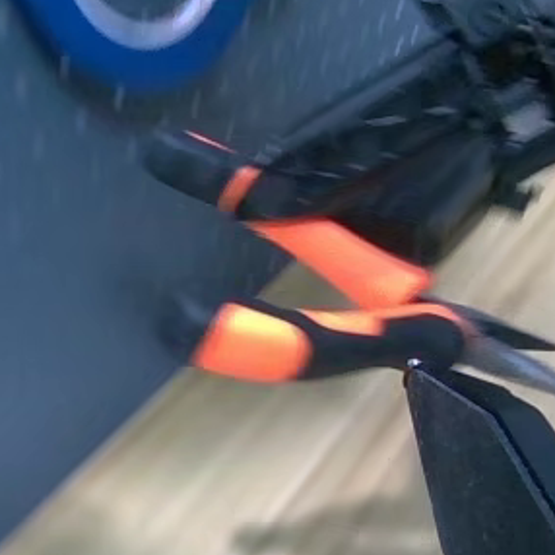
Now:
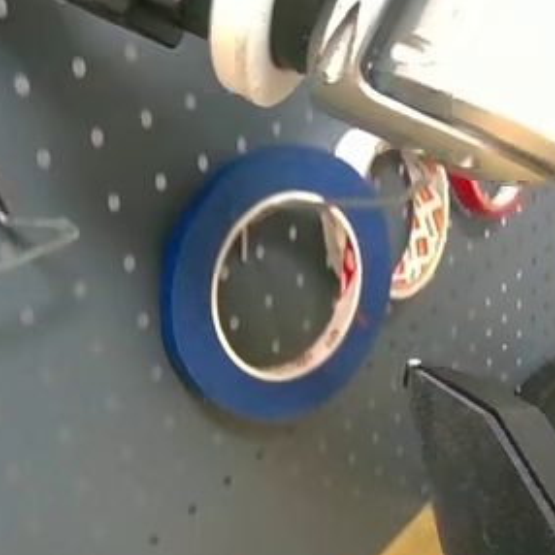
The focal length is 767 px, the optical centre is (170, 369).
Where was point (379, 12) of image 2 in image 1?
out of view
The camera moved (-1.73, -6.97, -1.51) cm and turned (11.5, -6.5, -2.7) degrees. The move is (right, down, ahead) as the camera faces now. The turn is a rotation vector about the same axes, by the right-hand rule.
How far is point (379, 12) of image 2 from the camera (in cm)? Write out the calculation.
Same point in image 1: out of view, so can't triangulate
Estimated depth ≈ 15.9 cm
